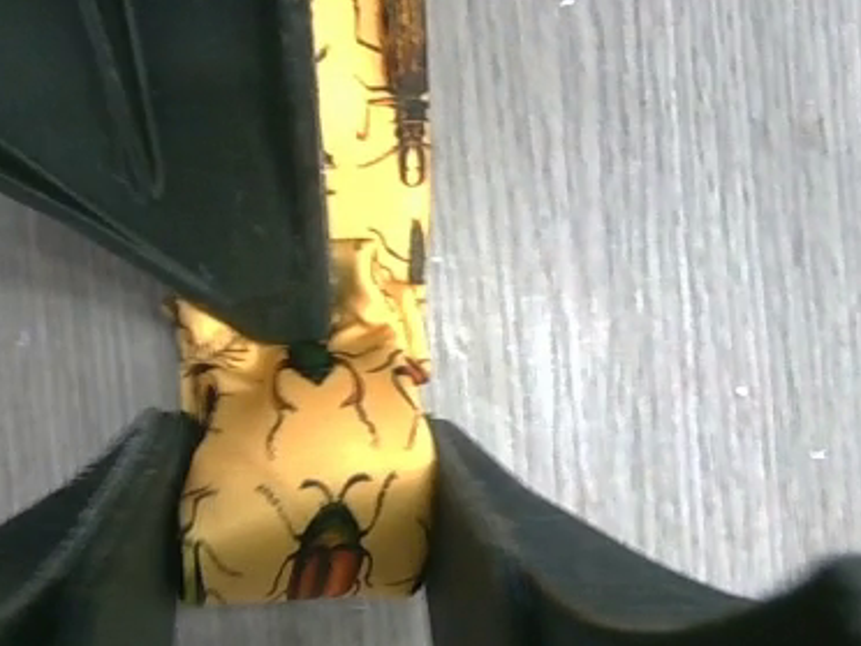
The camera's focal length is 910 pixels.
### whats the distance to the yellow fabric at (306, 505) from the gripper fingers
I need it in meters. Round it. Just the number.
0.02

